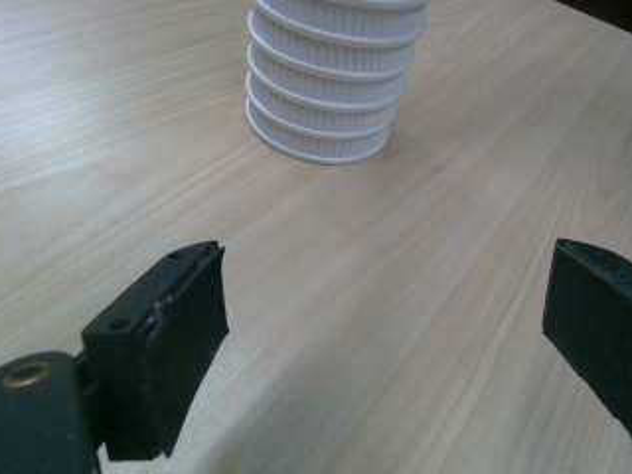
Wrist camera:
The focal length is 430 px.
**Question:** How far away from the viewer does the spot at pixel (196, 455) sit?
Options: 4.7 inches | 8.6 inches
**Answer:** 4.7 inches

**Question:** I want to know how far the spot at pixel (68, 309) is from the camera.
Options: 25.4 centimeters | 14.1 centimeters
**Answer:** 14.1 centimeters

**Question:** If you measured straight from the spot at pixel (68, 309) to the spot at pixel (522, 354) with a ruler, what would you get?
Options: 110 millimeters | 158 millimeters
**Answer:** 158 millimeters

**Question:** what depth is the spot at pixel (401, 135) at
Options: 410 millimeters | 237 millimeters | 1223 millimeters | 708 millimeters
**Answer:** 237 millimeters

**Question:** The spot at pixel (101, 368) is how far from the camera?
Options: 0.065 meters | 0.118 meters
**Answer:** 0.065 meters

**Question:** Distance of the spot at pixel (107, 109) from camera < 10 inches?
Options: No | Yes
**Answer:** Yes

